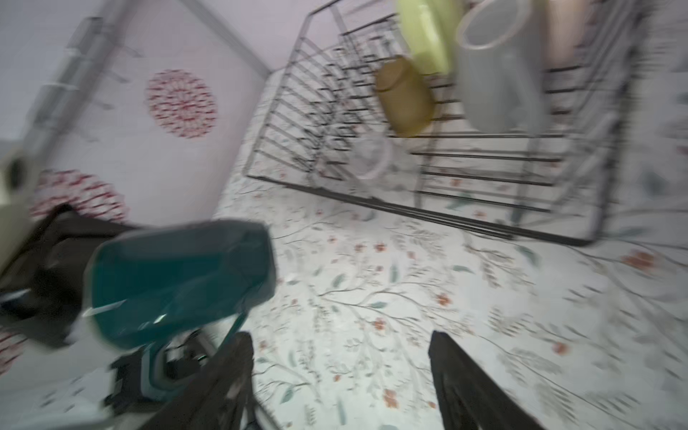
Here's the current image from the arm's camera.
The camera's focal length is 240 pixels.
Tell me how wide the amber tumbler is.
61 millimetres

So how far away from us is the amber tumbler in this picture?
296 millimetres

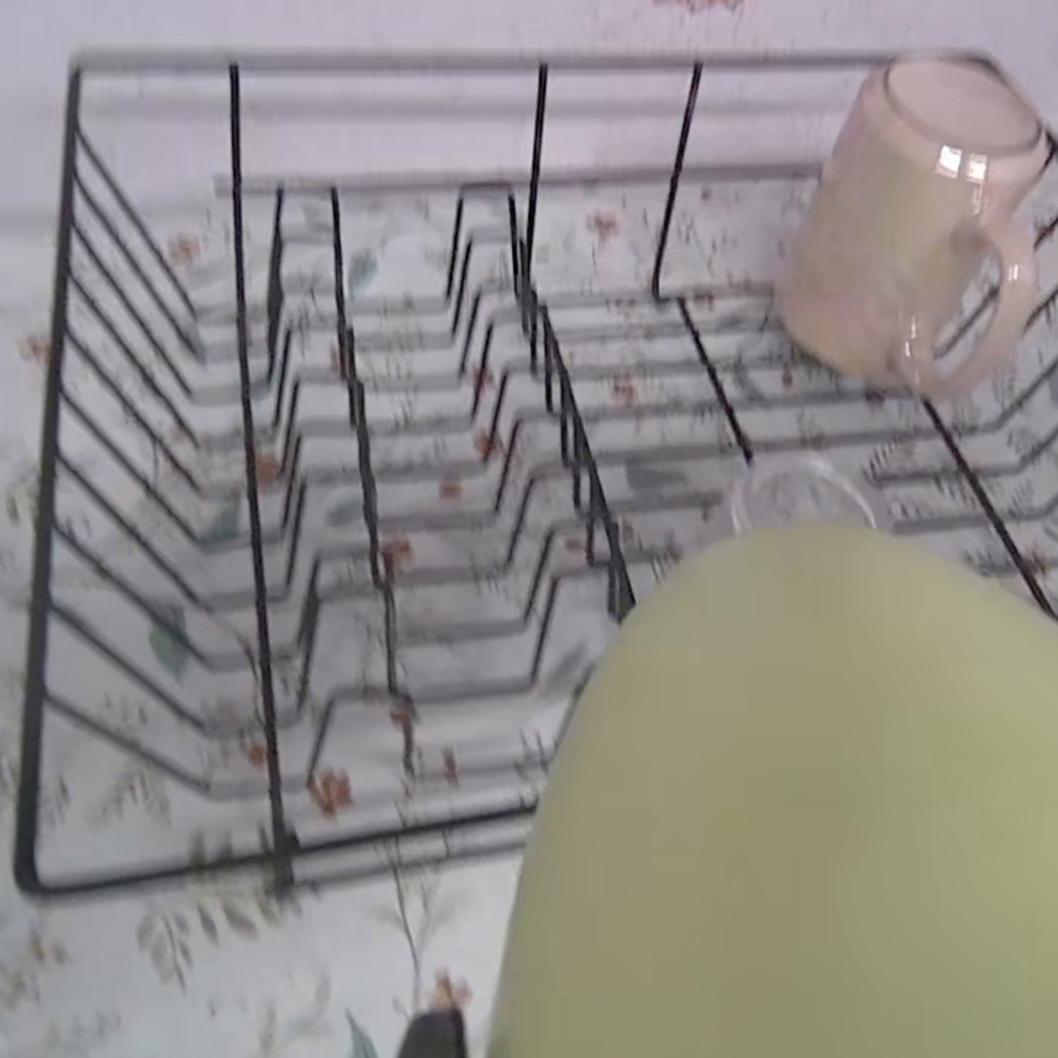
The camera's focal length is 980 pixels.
Tell me how wide the pink mug is.
101 millimetres

So how far away from us is the pink mug in this picture?
413 millimetres

